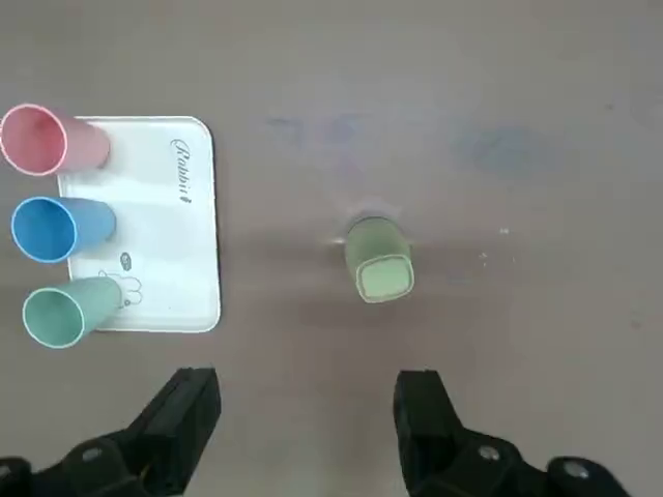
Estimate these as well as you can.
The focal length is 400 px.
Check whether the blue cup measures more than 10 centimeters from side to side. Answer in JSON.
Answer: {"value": false}
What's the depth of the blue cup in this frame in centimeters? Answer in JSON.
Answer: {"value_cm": 51.0}
